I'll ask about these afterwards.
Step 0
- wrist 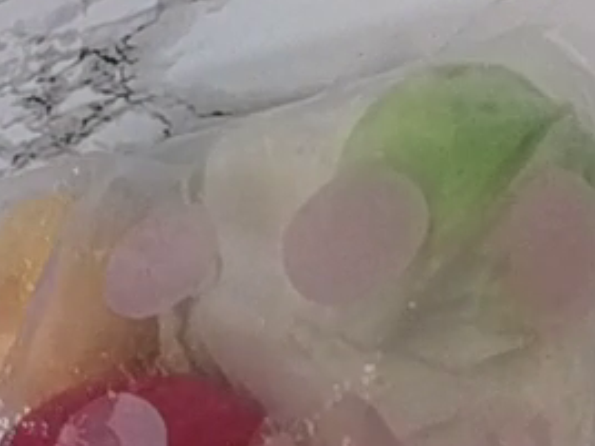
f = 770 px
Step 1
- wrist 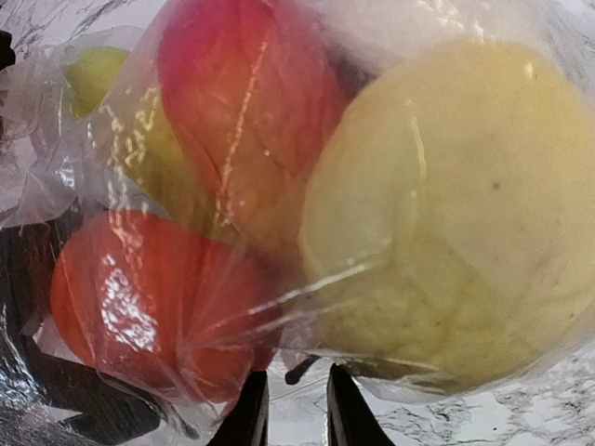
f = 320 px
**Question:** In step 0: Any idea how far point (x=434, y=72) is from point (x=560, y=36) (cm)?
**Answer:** around 4.3 centimetres

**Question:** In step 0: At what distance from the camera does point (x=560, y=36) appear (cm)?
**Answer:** around 22.8 centimetres

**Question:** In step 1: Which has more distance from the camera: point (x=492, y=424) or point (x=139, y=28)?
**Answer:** point (x=139, y=28)

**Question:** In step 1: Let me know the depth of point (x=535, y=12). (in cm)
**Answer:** around 15.1 centimetres

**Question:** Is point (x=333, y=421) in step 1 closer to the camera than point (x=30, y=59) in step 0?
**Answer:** yes

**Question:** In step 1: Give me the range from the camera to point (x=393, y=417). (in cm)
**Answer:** around 16.6 centimetres

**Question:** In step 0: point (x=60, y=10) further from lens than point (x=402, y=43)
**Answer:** yes

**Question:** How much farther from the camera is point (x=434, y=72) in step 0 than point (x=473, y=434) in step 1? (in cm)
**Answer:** 9.3 centimetres

